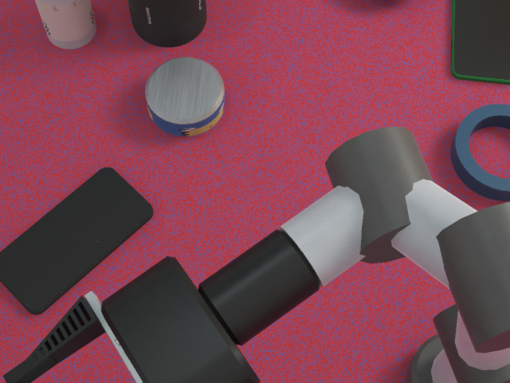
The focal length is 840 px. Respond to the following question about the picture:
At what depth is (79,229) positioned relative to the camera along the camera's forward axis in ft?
2.79

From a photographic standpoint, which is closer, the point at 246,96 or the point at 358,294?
the point at 358,294

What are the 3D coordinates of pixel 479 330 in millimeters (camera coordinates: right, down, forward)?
(126, 78, 471)

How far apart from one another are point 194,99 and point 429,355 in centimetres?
35.6

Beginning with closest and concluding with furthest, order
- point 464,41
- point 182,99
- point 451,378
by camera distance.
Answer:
point 451,378 < point 182,99 < point 464,41

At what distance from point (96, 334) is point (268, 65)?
1.566ft

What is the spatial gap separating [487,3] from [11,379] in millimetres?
706

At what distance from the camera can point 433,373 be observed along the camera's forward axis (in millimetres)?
759

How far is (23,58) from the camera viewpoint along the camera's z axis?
37.39 inches

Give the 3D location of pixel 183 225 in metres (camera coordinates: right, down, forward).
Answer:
(-0.074, 0.035, 0.864)

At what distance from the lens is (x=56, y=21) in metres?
0.91

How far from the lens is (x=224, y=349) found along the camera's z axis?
0.50 m

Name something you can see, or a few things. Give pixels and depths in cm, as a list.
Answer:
- can [185,96]: 89.0 cm

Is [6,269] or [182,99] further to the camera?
[182,99]

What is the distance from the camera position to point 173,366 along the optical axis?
50.2 centimetres

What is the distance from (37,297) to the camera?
81.9 centimetres

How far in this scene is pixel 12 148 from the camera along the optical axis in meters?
0.90

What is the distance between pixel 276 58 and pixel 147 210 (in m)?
0.24
